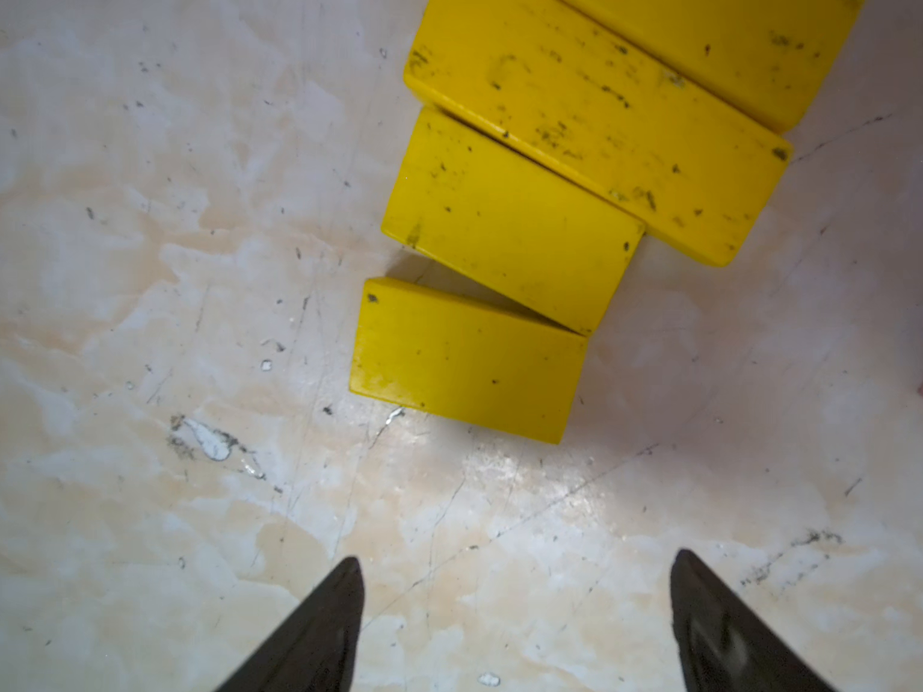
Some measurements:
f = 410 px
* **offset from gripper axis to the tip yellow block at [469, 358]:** left 1.2 cm; up 3.8 cm
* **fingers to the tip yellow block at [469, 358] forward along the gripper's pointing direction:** 3.5 cm
